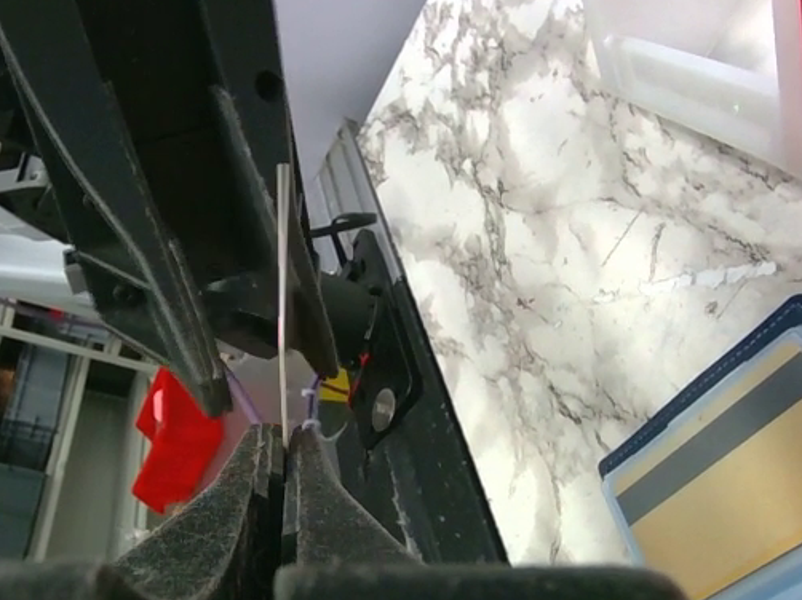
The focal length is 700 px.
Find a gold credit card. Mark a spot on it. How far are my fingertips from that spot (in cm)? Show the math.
Where the fingertips would meet: pixel (289, 438), depth ≈ 14.9 cm
Gold credit card: pixel (759, 474), depth ≈ 21.5 cm
Forward = object depth - fingertip depth = 21.5 - 14.9 = 6.6 cm
Right of the fingertips ≈ 14.5 cm
Down from the fingertips ≈ 2.0 cm
Straight-line distance = √(forward² + right² + down²) = √(6.6² + 14.5² + 2.0²) = 16.1 cm
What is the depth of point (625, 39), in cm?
27.5
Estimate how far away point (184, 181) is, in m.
0.203
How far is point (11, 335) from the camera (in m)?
2.813
